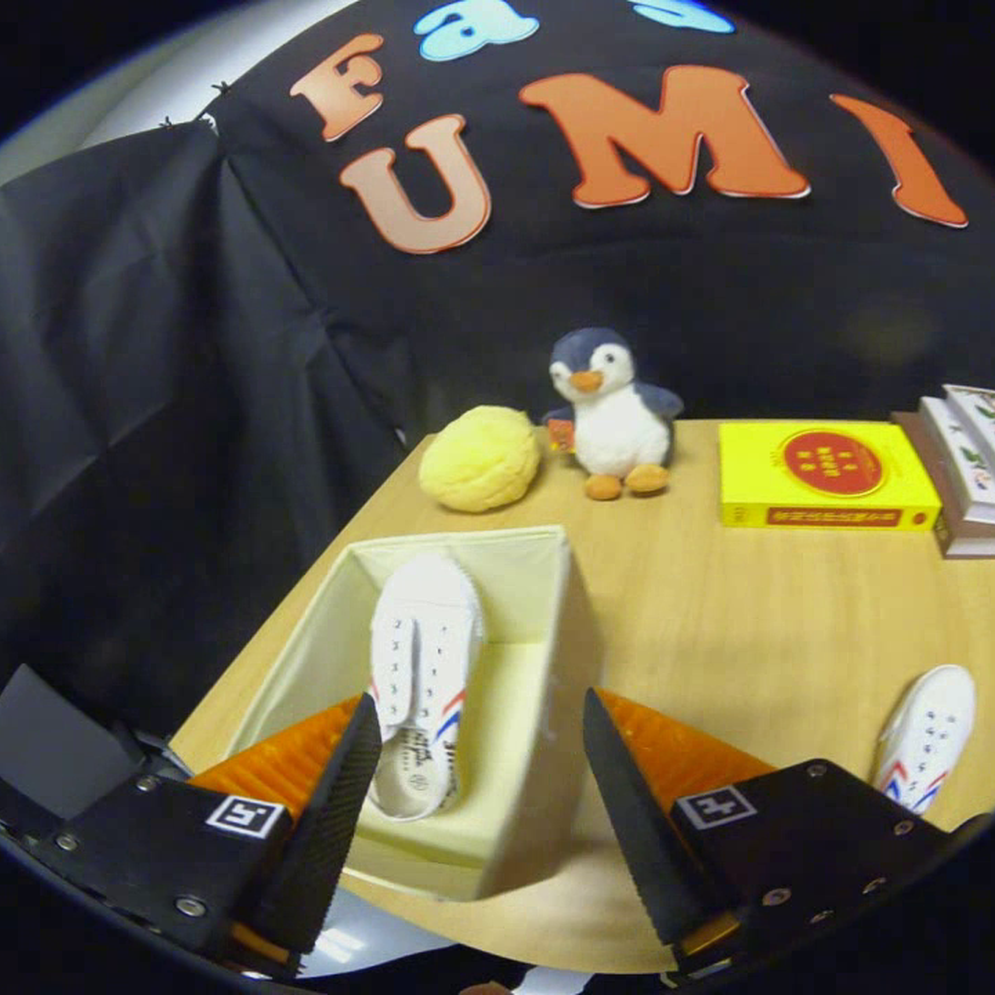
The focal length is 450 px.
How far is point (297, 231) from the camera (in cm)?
80.0
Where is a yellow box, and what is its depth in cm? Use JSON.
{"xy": [828, 477], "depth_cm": 39.2}
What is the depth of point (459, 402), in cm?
101.6
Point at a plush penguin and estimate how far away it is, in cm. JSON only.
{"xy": [612, 412], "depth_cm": 51.3}
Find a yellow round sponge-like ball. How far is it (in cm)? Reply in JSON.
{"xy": [480, 459], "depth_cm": 56.6}
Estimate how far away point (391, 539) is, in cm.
35.7
